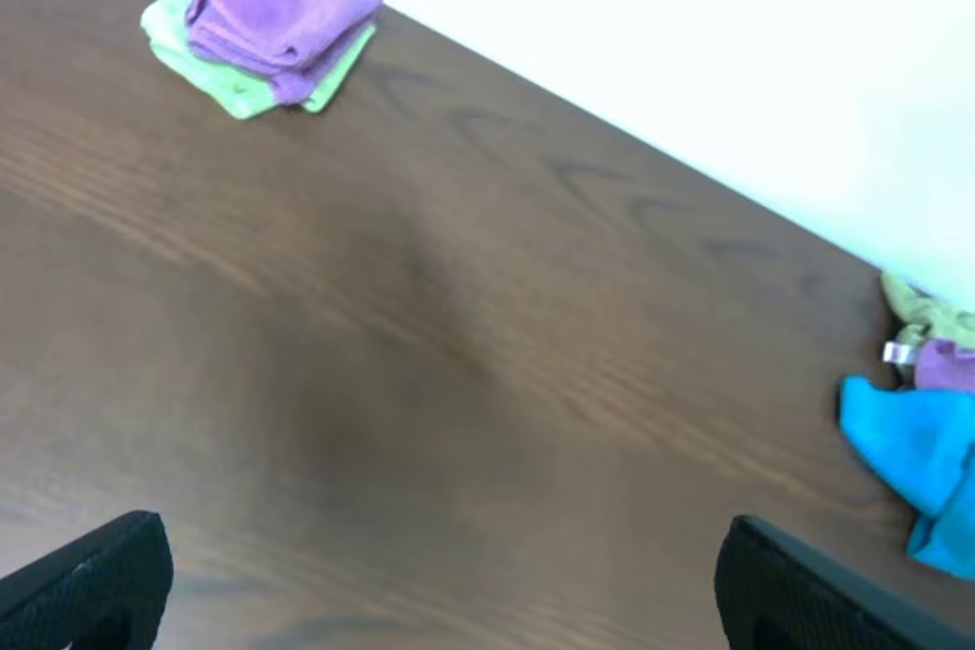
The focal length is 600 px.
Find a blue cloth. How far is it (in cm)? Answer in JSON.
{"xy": [933, 440], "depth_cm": 60.8}
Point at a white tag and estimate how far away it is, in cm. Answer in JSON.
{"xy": [900, 353], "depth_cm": 67.7}
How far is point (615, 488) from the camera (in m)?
0.487
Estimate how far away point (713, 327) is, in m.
0.605
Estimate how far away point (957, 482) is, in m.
0.593
